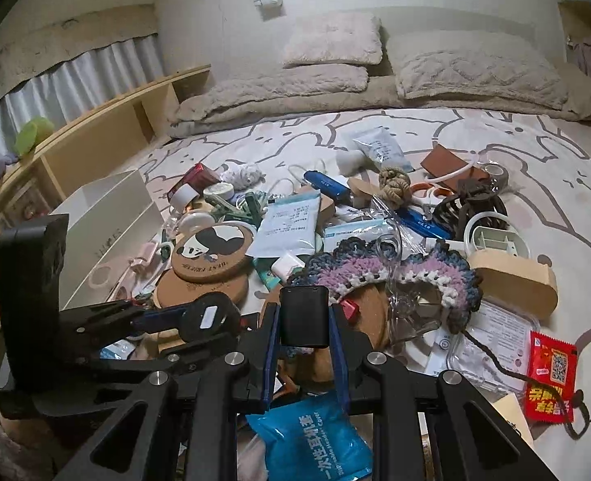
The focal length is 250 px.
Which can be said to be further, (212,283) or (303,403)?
(212,283)

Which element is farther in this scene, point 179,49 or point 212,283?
point 179,49

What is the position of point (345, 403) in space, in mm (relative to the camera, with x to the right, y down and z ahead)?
(15, 51, 65)

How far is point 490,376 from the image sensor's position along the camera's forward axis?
0.107m

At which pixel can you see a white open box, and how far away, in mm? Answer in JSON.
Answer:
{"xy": [110, 219], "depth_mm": 314}

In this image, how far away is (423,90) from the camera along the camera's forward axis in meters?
0.590

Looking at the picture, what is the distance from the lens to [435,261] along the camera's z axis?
0.162 m

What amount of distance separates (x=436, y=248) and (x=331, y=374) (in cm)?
11.9

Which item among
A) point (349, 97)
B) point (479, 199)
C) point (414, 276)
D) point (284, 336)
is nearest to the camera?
point (284, 336)

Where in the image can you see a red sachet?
(549, 378)

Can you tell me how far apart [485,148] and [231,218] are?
45.7 centimetres

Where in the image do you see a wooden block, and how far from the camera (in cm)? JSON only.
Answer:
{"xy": [515, 284], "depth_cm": 12.9}

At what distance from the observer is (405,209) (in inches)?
10.71

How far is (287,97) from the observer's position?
0.758 metres

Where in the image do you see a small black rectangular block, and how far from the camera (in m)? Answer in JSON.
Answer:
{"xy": [303, 315], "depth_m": 0.112}

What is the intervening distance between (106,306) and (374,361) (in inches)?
8.16

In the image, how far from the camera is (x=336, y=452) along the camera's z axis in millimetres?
105

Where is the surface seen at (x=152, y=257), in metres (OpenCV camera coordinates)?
(-0.203, 0.023, 0.317)

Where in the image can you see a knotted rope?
(394, 184)

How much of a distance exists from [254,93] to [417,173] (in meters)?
0.698

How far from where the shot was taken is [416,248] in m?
0.198

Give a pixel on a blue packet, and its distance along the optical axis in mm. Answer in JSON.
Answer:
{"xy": [315, 439], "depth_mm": 110}

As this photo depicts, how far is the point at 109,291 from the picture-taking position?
1.006 ft
